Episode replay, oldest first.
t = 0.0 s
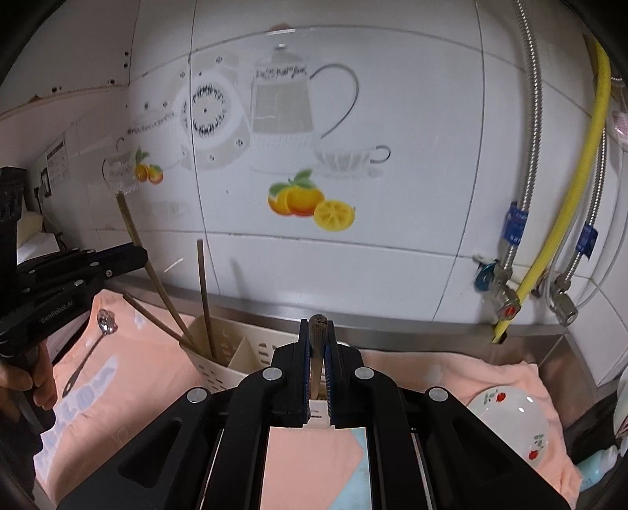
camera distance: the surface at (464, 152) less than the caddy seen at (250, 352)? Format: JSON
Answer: {"value": true}
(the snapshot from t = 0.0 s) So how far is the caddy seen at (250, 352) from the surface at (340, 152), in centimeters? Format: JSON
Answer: {"value_cm": 26.3}
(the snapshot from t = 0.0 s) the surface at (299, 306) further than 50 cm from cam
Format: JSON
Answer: {"value": false}
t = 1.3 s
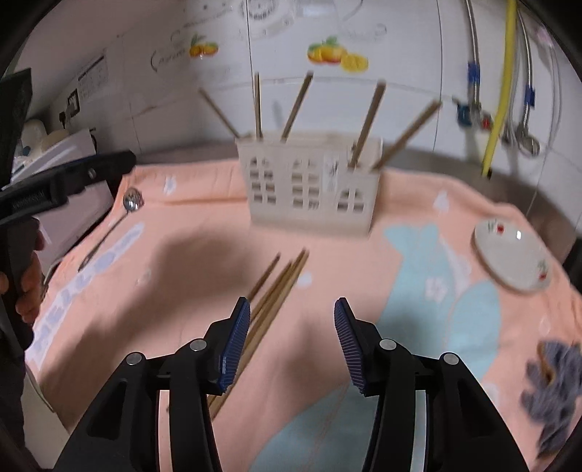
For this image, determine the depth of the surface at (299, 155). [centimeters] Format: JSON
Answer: {"value_cm": 25.7}
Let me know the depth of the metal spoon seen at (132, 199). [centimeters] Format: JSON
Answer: {"value_cm": 43.9}
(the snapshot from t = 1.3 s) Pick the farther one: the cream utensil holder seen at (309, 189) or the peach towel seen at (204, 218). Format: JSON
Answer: {"value": "peach towel"}
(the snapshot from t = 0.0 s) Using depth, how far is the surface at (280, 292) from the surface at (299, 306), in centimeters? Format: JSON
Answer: {"value_cm": 3.4}
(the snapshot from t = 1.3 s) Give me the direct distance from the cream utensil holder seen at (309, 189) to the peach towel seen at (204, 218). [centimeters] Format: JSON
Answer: {"value_cm": 21.0}
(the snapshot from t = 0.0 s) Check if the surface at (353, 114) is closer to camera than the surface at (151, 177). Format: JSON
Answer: {"value": true}
